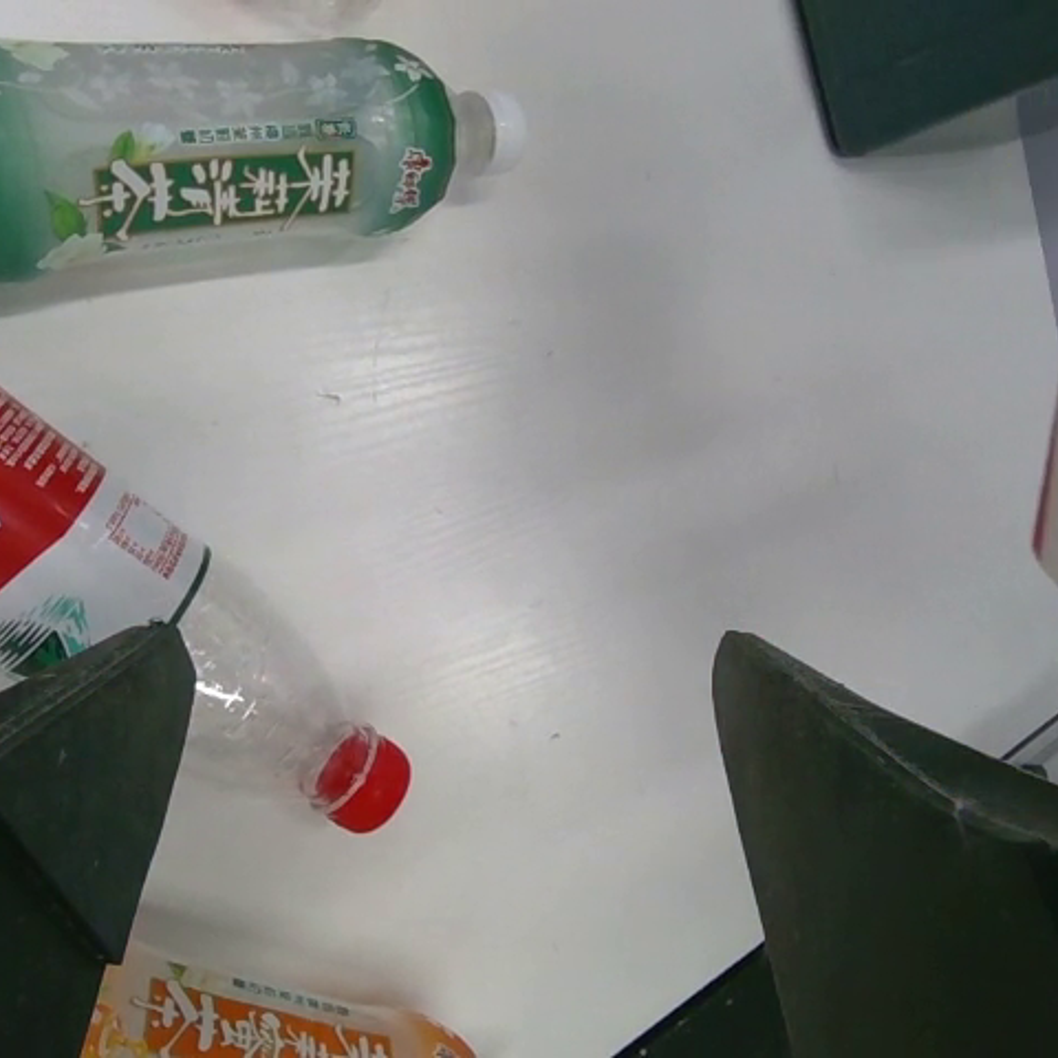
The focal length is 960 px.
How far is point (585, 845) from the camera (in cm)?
41.4
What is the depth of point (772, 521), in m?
0.499
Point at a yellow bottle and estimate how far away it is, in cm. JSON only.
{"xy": [175, 1012], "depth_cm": 26.0}
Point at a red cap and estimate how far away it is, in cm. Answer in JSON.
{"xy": [364, 781], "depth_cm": 30.5}
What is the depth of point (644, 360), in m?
0.452
